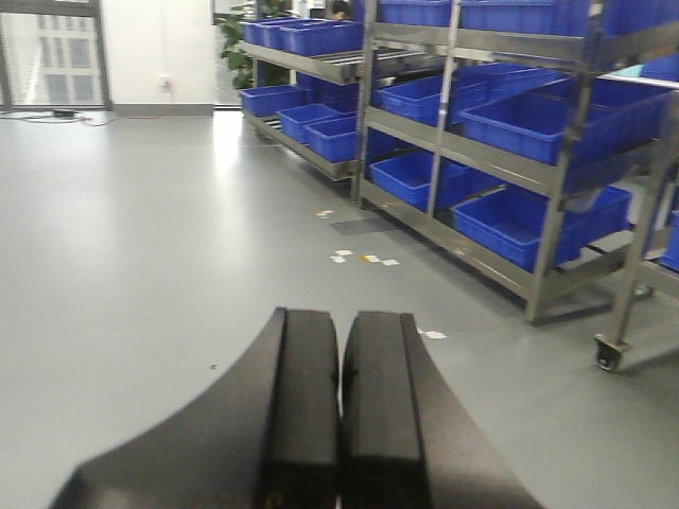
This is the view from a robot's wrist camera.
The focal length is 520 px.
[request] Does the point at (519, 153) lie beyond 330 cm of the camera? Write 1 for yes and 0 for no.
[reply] 0
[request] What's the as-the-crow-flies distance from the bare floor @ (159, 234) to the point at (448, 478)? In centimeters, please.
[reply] 250.6 cm.
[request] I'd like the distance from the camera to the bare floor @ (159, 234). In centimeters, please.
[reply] 243.9 cm.
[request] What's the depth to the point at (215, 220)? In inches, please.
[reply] 103.8 in.
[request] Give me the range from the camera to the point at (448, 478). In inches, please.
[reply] 2.8 in.
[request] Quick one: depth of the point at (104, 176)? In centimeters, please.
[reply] 324.0 cm.
